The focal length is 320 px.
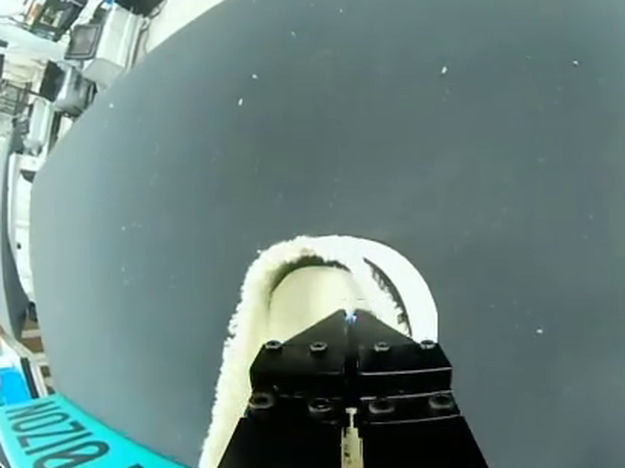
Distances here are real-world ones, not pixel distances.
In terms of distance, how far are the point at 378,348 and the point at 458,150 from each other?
0.295 ft

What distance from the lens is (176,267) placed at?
0.202 m

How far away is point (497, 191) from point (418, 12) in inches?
4.01

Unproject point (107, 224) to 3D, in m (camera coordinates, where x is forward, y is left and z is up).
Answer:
(0.249, 0.187, 0.003)

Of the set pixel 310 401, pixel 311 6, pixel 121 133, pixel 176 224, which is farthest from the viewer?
pixel 121 133

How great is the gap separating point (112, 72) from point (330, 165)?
6.407ft

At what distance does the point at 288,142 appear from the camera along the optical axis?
16.3 centimetres

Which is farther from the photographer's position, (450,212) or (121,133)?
(121,133)

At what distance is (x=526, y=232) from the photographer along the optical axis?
11.3 centimetres

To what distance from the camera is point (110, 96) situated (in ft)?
0.869

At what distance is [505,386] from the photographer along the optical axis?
11.5 cm

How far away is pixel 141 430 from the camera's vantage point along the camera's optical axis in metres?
0.244

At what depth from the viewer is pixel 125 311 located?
235 mm

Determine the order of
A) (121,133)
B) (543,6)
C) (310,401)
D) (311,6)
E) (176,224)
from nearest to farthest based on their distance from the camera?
(310,401), (543,6), (311,6), (176,224), (121,133)

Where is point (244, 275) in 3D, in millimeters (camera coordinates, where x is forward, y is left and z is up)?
(175, 38, -23)

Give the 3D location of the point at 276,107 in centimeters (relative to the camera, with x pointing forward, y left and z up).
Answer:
(16.7, 2.1, 6.9)

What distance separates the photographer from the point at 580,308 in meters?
0.101

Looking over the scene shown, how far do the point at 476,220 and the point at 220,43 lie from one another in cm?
20.0

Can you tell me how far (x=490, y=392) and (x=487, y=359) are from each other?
0.018 m

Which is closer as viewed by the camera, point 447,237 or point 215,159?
point 447,237

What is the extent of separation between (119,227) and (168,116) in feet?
0.335

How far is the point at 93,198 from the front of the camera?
0.871 ft

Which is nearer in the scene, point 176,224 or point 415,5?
point 415,5
